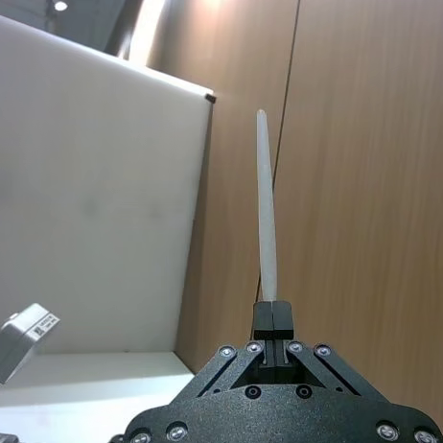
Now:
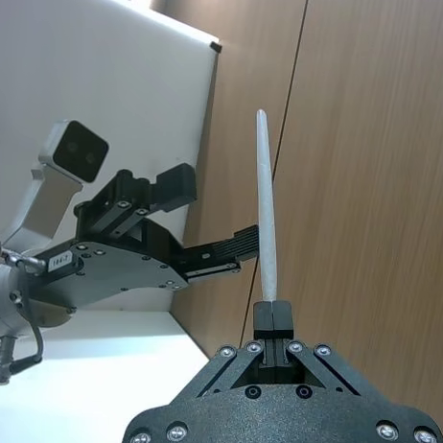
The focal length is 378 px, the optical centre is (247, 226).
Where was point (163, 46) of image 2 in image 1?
[162, 99]
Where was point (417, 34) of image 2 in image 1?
[389, 85]
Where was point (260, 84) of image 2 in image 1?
[253, 131]
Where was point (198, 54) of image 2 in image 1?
[195, 105]
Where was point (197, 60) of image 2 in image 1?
[193, 111]
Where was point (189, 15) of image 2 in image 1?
[184, 71]
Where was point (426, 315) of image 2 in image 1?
[417, 339]
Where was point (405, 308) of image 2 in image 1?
[397, 333]
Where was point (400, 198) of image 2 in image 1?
[385, 231]
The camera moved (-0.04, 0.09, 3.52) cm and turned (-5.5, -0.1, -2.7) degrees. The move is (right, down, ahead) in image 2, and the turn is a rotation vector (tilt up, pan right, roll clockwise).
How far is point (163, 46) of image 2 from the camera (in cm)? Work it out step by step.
Same point in image 1: (162, 99)
Lens distortion: small
Without the rotation = (162, 99) rotated by (5.5, 0.1, 2.7) degrees = (167, 53)
Disparity in y = 53 - 46 = 7 px, too small to triangulate
Depth by eye ≈ 78.0 cm
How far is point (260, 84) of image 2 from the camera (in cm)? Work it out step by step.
Same point in image 1: (253, 131)
Lens distortion: small
Without the rotation = (253, 131) rotated by (5.5, 0.1, 2.7) degrees = (259, 92)
Disparity in y = 92 - 84 = 8 px, too small to triangulate
Depth by eye ≈ 66.5 cm
